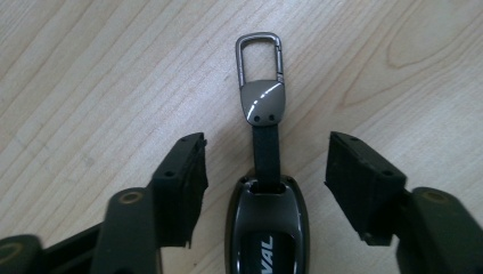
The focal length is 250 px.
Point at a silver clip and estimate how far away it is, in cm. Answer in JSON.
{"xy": [260, 58], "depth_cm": 12.0}
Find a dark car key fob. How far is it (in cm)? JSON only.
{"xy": [268, 228], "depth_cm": 11.6}
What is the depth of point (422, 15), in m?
0.113
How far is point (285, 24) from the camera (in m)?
0.117
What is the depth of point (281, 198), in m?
0.114
